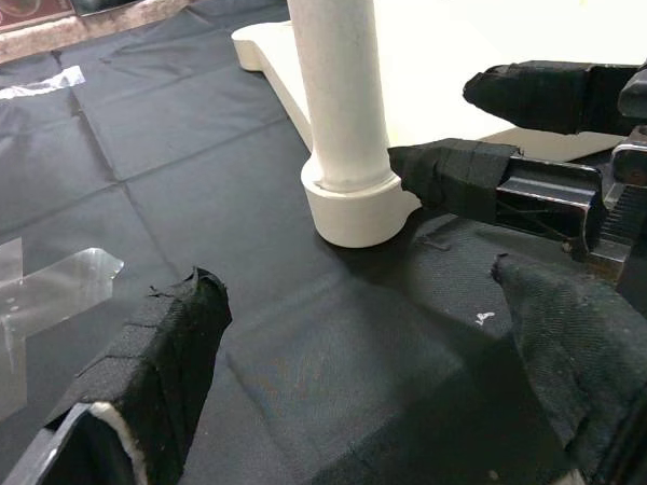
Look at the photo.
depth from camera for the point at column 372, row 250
9.2 inches
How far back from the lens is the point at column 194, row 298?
3.4 inches
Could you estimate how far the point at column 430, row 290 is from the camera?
8.1 inches
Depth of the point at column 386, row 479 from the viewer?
5.8 inches
